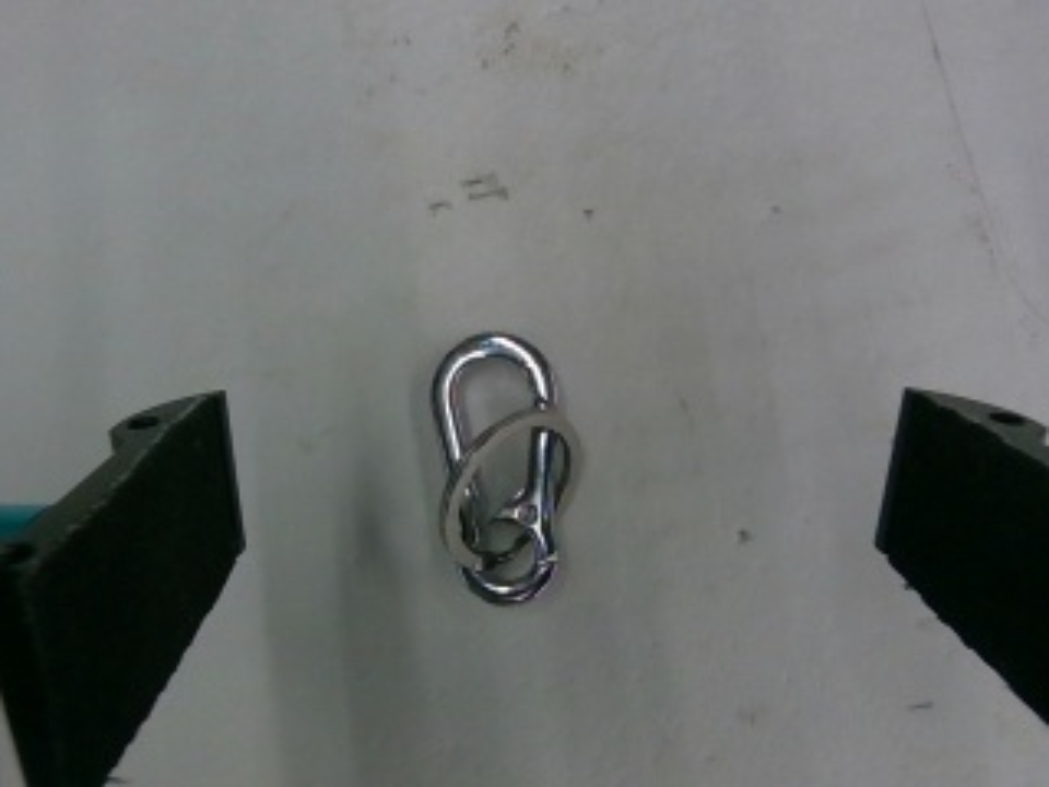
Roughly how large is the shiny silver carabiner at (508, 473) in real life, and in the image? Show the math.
Real size ≈ 5.0 cm
Opposite edges: (501, 334), (516, 603)
Size in pixels = √((516 − 501)² + (603 − 334)²) = 269 px
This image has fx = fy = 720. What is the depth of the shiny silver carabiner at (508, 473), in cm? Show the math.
Distance from the camera = focal length × real size ÷ size in pixels = 720 × 5.0 ÷ 269 = 13.4 cm
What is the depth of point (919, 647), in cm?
13.2
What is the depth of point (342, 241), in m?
0.139
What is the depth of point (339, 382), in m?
0.135
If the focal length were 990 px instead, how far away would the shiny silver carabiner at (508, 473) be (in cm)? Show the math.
Distance from the camera = focal length × real size ÷ size in pixels = 990 × 5.0 ÷ 269 = 18.4 cm
